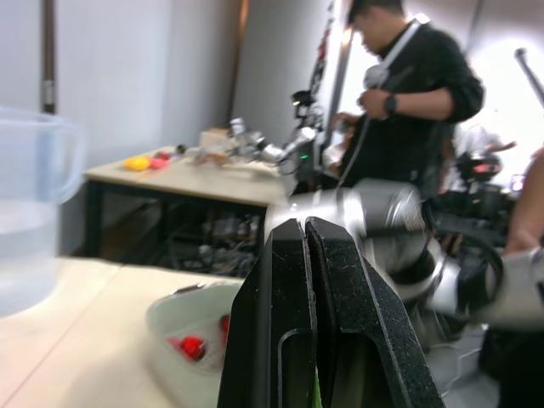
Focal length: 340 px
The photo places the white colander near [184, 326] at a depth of 0.454 m.
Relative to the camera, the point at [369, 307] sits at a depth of 0.061 m.
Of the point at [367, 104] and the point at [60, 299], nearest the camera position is the point at [60, 299].
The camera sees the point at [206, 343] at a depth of 0.431 m.
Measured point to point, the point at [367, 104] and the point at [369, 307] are 1.025 m apart.
